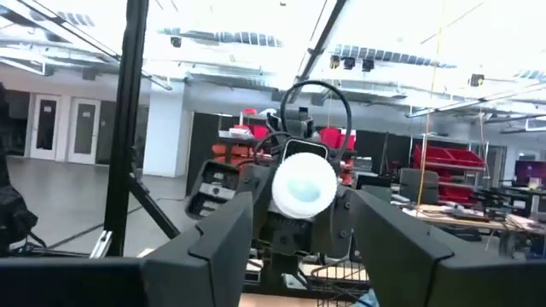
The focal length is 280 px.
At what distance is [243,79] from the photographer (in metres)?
4.710

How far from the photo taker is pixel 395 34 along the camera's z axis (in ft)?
11.645

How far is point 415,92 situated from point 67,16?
5.151 m

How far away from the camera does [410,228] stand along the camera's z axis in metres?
0.072

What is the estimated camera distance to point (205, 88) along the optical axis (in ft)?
15.884

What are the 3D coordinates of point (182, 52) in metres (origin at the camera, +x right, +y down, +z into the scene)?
(-1.437, -1.585, 4.244)

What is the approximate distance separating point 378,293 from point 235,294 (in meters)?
0.044

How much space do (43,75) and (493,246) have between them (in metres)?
7.070

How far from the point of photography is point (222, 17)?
3.465 metres

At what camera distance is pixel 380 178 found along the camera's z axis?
2098mm

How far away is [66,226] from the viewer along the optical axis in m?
2.776

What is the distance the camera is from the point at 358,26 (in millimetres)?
3497

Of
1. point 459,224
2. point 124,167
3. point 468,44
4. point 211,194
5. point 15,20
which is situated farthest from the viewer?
point 15,20

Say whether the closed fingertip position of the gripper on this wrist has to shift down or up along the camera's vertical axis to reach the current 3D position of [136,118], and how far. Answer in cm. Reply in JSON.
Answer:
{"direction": "up", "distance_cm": 9.9}

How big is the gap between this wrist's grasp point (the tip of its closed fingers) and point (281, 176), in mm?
62

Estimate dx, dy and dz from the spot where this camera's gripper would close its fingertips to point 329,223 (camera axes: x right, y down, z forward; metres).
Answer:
(0.032, 0.035, 0.105)

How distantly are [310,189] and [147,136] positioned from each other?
5142mm

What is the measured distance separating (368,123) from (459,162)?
56.95 inches

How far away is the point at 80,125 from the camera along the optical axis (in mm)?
4747

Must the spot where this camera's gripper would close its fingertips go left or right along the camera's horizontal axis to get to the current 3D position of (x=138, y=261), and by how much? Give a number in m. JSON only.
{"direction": "left", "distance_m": 0.028}

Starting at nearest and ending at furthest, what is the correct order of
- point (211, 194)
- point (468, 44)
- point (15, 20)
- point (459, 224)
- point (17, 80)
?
point (211, 194) → point (459, 224) → point (468, 44) → point (15, 20) → point (17, 80)

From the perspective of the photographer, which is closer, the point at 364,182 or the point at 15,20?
the point at 364,182

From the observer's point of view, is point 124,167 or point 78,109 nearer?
point 124,167

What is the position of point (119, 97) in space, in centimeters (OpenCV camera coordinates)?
(-33.6, -12.3, 58.9)

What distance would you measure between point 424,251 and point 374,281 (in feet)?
0.102

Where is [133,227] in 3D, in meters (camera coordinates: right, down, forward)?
(-1.513, 0.778, 2.926)

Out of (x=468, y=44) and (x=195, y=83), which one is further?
(x=195, y=83)
